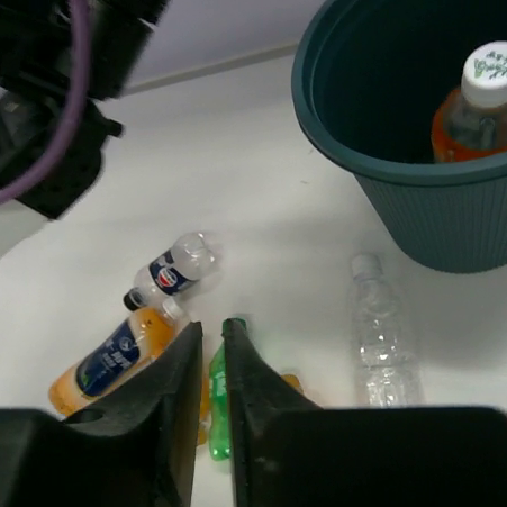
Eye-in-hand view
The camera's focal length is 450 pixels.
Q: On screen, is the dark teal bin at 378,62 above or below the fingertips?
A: Above
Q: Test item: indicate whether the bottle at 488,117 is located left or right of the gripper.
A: Right
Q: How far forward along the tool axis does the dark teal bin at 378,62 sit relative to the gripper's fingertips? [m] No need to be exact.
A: 0.32 m
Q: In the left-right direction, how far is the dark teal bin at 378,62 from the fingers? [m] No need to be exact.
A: Right: 0.14 m
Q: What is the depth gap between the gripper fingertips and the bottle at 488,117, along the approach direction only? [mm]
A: 188 mm
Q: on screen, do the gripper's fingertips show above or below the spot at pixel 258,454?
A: Above
